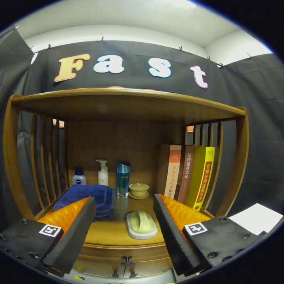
camera-to-pixel (x=47, y=211) distance ... 273 mm.
pixel (x=47, y=211)–pixel (x=175, y=116) distance ... 550 mm.
camera depth of pixel (x=175, y=116) ... 388 mm.
camera-nearest of pixel (x=143, y=218) and pixel (x=62, y=101) ... Pixel (x=62, y=101).
pixel (x=172, y=176) vs pixel (x=174, y=128) farther ... Pixel (x=174, y=128).
pixel (x=35, y=176) depth ... 259 mm.
real distance pixel (x=172, y=176) to pixel (x=35, y=176) ... 424 mm.
